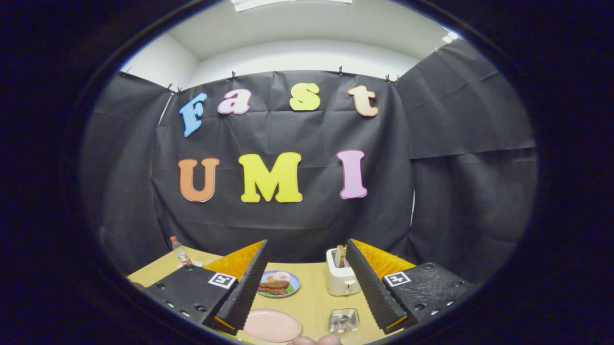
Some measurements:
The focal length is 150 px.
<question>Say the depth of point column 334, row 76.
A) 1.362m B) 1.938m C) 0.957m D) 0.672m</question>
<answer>C</answer>
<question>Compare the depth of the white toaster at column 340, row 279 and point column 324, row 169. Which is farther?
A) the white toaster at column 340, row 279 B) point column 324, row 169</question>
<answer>B</answer>
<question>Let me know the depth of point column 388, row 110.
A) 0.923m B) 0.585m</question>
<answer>A</answer>
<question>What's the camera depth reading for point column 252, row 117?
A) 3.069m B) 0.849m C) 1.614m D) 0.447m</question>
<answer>B</answer>
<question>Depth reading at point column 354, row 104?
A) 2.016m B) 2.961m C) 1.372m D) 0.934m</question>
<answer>D</answer>
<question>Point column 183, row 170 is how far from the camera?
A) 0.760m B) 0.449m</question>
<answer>A</answer>
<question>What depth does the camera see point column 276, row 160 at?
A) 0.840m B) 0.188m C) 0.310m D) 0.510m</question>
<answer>A</answer>
